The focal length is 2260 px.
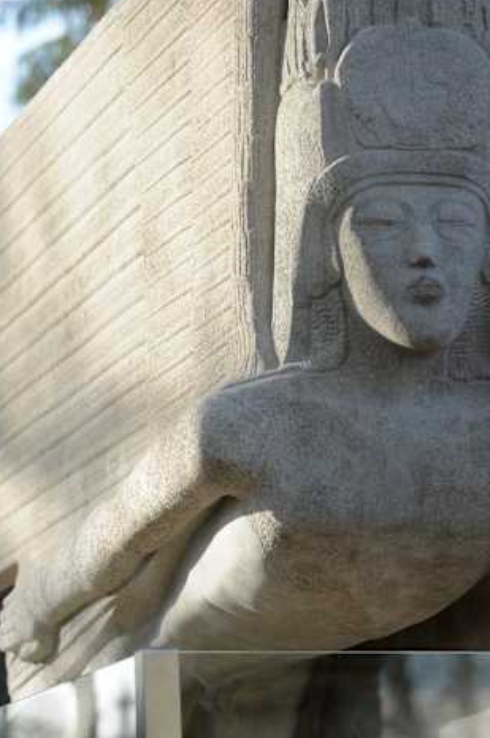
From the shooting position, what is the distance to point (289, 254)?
4.40m

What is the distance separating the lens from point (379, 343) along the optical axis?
4.34 metres

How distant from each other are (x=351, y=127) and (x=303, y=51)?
21cm

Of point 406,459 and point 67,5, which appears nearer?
point 406,459

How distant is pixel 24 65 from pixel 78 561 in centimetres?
699

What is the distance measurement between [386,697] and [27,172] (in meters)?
2.74

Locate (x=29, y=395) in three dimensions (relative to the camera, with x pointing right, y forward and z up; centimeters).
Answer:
(-57, 598, -7)

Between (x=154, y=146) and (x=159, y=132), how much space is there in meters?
0.05

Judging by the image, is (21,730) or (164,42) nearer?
(21,730)

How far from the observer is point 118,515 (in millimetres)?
4707

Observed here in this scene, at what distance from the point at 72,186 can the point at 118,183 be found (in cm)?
33

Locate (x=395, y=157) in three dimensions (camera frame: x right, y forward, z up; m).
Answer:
(0.29, 4.29, 0.40)

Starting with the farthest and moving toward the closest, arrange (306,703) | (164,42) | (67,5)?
(67,5), (164,42), (306,703)

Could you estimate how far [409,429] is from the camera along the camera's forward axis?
427cm

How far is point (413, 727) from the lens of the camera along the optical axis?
11.9ft

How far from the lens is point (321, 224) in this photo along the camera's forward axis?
435 centimetres

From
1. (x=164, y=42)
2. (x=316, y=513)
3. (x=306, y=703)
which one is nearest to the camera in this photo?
(x=306, y=703)

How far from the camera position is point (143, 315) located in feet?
17.1

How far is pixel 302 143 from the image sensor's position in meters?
4.37

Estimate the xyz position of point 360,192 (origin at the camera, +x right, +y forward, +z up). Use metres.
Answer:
(0.22, 4.30, 0.33)

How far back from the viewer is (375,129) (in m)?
4.30

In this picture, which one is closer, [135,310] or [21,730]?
[21,730]

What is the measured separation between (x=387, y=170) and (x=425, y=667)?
1.08m
